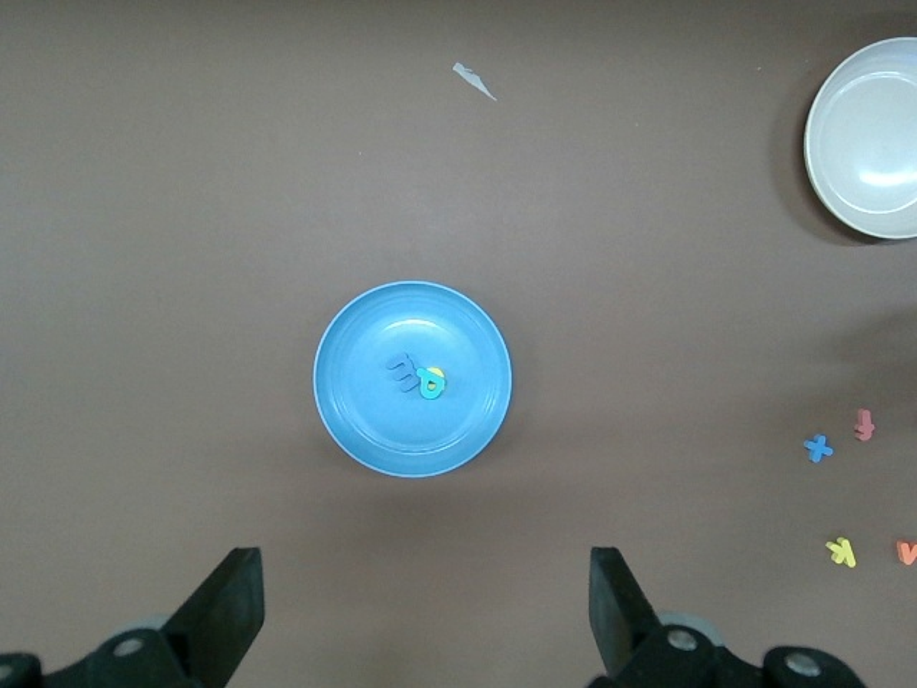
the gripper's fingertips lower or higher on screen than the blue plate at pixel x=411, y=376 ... lower
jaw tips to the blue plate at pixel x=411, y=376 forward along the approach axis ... 40.7 centimetres
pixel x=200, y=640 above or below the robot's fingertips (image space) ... below
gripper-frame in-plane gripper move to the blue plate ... 4.3 centimetres to the left and 0.0 centimetres up
